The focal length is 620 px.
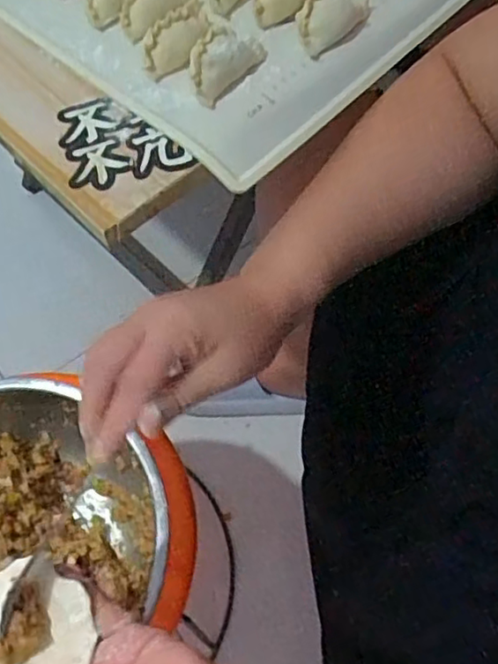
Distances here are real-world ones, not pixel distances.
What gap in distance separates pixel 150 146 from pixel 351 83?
0.136 metres

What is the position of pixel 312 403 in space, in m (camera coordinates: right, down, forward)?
(0.059, 0.067, 0.582)

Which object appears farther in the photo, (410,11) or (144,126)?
(410,11)

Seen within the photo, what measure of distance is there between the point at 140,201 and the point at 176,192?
2.4 centimetres

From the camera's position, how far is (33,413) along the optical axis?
0.484 metres

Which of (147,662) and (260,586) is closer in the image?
(147,662)

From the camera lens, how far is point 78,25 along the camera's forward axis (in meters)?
0.410

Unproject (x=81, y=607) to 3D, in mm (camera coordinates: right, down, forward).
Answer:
(-86, 140, 316)

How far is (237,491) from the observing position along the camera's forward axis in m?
0.789

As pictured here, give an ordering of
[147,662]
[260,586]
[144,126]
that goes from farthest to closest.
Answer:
[260,586]
[144,126]
[147,662]

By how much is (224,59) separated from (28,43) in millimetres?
137

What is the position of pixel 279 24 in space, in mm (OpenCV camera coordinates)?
(20, -204, 409)

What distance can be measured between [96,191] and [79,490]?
0.850 feet

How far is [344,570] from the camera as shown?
59.0 centimetres

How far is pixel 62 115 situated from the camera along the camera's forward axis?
37.7 cm

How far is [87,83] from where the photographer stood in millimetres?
390

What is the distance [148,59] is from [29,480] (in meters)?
0.313

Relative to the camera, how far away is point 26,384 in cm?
45.2

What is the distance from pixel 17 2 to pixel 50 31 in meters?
0.042

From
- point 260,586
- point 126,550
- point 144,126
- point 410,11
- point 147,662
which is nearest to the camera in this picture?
point 147,662

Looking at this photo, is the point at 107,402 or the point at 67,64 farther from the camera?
the point at 67,64

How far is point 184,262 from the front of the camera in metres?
0.884

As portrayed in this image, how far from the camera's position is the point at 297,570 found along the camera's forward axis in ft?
2.530
